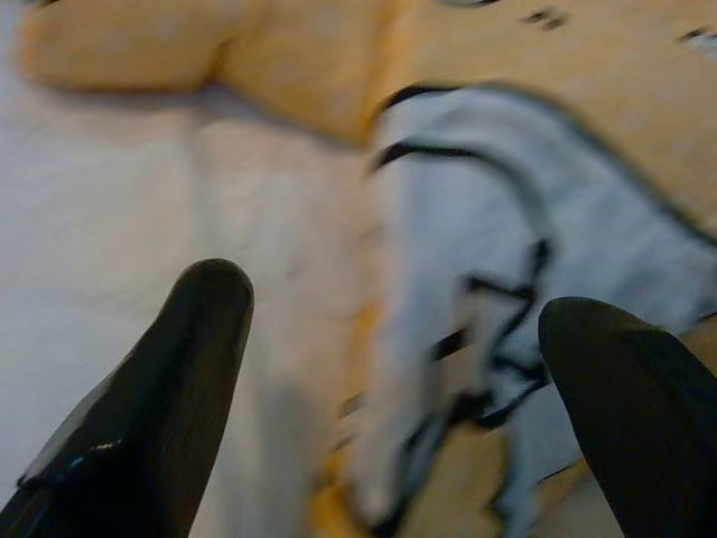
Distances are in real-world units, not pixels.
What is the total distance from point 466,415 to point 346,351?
1.75 inches

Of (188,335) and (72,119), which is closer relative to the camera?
(188,335)

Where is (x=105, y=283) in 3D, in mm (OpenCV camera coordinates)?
(-89, 4, 159)

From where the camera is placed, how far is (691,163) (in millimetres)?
187

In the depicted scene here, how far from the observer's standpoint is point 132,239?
170 millimetres

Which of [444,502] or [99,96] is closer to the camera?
[444,502]

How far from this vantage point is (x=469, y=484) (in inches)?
5.88

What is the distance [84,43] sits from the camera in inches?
7.47

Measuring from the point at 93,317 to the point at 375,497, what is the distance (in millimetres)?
107

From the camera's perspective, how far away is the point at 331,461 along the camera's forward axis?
14.4 centimetres

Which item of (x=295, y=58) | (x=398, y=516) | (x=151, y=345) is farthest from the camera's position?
(x=295, y=58)

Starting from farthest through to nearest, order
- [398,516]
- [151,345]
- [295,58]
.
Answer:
1. [295,58]
2. [398,516]
3. [151,345]

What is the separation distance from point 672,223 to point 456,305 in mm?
108

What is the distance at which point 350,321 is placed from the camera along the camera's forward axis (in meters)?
0.161

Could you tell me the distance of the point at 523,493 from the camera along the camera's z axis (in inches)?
6.53

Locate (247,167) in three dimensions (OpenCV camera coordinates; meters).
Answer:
(-0.049, -0.045, 0.198)

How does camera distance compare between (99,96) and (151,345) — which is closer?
(151,345)

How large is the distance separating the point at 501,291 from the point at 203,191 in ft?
0.404

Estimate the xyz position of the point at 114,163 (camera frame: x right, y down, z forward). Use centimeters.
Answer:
(-10.5, -4.6, 19.5)

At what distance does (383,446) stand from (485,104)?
0.404ft

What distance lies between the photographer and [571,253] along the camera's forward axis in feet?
0.547

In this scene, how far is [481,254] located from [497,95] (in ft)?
0.206

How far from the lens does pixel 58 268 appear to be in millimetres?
160
